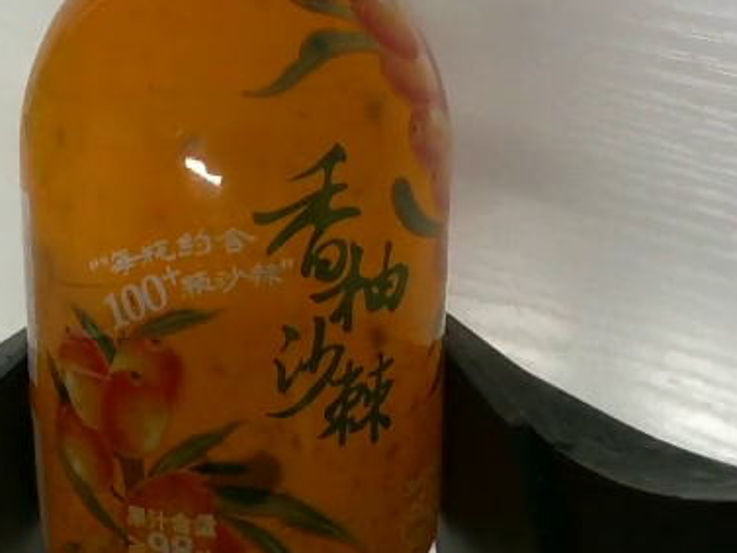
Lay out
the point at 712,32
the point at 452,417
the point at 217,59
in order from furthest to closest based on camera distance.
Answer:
the point at 712,32 → the point at 452,417 → the point at 217,59

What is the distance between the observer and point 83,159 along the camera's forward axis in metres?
0.086

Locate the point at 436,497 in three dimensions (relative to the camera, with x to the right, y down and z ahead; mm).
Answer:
(10, 32, 116)

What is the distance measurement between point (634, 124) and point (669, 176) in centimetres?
1.4

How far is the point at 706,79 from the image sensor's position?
0.170 m

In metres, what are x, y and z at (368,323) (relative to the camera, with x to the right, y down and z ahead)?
(0.000, 0.005, 0.093)

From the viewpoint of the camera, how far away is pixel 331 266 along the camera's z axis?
0.294ft

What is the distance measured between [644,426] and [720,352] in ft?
0.087

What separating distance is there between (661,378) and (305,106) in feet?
0.461

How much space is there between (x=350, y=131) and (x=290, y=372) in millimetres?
29

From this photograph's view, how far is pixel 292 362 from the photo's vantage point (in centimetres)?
8.9

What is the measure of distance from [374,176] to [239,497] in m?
0.040

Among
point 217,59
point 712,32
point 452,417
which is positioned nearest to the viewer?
point 217,59

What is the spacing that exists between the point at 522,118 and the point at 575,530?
12.7cm

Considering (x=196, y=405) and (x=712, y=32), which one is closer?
(x=196, y=405)

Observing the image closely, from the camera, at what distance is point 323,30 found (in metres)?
0.089

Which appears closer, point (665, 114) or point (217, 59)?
point (217, 59)

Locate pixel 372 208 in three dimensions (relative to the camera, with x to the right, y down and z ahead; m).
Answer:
(0.000, -0.008, 0.092)

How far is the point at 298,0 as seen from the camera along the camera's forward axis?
8.8 cm

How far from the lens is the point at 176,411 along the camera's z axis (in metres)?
0.088

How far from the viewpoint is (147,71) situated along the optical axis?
8.4cm

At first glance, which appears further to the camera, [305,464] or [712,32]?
[712,32]

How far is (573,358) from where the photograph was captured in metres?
0.201
